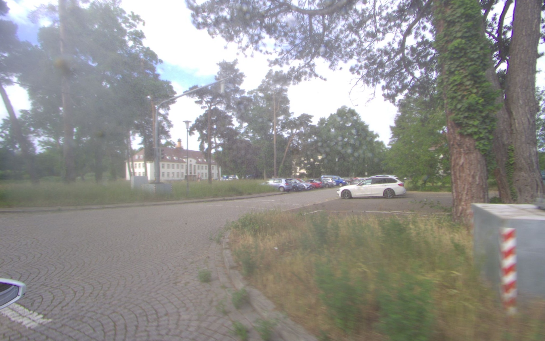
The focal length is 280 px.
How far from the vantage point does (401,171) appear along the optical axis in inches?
1025

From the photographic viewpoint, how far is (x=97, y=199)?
1670 centimetres

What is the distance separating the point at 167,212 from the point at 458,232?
1069 centimetres

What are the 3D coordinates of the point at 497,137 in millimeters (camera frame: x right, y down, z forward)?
(4967, -814, 6158)

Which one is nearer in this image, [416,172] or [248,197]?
[248,197]

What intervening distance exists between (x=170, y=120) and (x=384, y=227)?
56.2 metres

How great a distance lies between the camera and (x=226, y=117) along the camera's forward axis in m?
35.0

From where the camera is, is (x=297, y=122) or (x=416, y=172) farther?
(x=297, y=122)

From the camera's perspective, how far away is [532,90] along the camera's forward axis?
19.8 ft

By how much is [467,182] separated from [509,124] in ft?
6.01

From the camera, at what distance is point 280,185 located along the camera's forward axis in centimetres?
3005

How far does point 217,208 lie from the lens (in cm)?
1387

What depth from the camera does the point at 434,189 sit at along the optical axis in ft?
79.9

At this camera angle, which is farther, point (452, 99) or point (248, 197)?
point (248, 197)

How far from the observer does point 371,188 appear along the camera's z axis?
743 inches

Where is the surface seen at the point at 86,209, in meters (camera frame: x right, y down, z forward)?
(-9.21, 1.63, 13.76)

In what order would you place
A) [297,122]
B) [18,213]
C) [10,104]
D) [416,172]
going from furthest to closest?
1. [297,122]
2. [416,172]
3. [10,104]
4. [18,213]

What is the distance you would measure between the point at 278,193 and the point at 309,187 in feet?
29.4

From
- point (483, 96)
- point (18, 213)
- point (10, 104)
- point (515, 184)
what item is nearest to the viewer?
point (483, 96)

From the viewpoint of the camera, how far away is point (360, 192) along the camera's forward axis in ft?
63.0

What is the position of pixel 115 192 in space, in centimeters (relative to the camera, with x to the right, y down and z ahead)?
(-1003, 102, 1780)

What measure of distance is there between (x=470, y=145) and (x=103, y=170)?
31016 mm

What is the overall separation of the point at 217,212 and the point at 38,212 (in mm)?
8701
